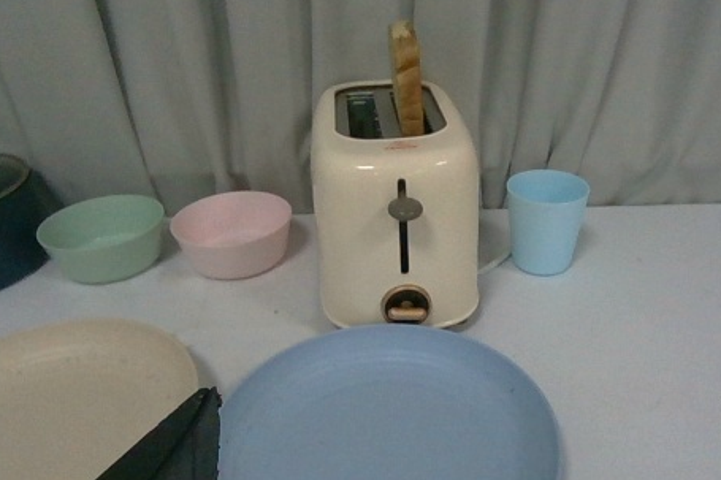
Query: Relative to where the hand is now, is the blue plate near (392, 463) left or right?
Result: left
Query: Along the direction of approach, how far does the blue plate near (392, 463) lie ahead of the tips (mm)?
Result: 211mm
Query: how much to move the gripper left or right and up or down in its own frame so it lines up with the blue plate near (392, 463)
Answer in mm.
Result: left: 15mm / down: 257mm
